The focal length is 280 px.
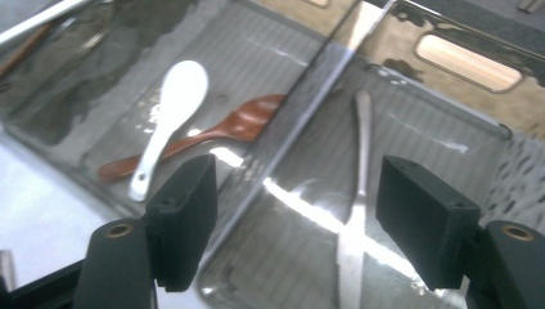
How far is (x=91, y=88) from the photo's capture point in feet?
0.936

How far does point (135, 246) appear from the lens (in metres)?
0.060

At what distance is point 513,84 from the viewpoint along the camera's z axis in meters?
0.232

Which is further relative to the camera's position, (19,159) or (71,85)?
(71,85)

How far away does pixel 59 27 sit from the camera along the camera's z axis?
1.038 feet

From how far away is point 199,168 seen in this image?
9.0cm

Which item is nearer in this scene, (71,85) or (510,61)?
(510,61)

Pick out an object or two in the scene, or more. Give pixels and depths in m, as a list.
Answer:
- white ceramic spoon (171, 115): 0.255 m
- serrated table knife (356, 213): 0.232 m
- reddish-brown wooden spoon (244, 121): 0.247 m

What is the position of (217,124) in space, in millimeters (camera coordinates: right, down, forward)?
(-52, -29, 268)

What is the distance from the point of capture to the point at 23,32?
1.003 feet

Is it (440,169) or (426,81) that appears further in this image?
(426,81)

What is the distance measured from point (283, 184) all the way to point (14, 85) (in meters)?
0.298

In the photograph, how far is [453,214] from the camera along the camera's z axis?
0.219ft

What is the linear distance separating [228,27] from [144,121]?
14.0 cm

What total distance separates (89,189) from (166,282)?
22.3 centimetres

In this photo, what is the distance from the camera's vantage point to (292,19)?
0.316 meters

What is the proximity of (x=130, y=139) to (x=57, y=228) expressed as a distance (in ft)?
0.312

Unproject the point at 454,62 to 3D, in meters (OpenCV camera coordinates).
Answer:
(0.161, -0.082, 0.245)
